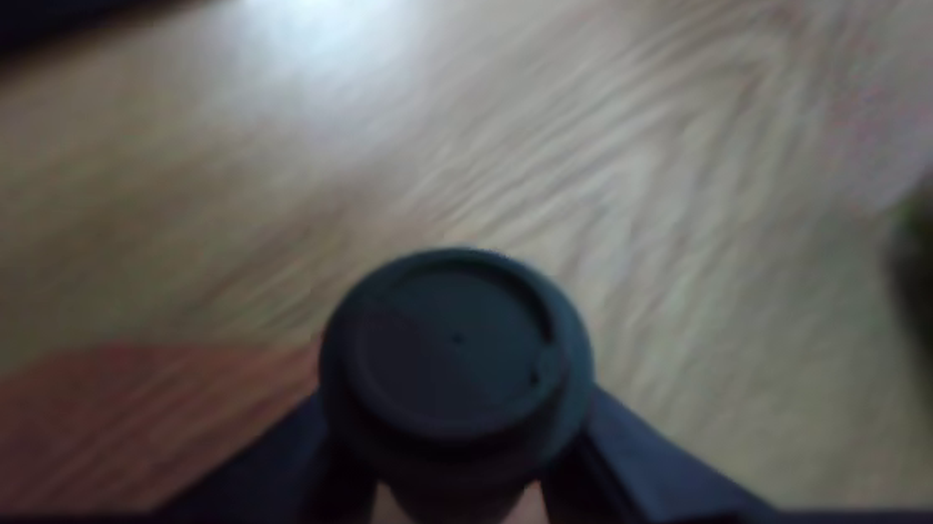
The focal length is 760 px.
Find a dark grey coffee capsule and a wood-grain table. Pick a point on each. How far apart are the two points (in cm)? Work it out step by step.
Dark grey coffee capsule: at (454, 372), depth ≈ 8.7 cm
Wood-grain table: at (585, 95), depth ≈ 22.0 cm
Difference across the image ≈ 6.7 cm
Depth difference = 22.0 − 8.7 = 13.3 cm
Distance = √(difference across the image² + depth difference²) = √(6.7² + 13.3²) = 14.9 cm
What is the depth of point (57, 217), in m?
0.172
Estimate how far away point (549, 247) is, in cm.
18.7
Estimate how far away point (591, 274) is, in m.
0.184
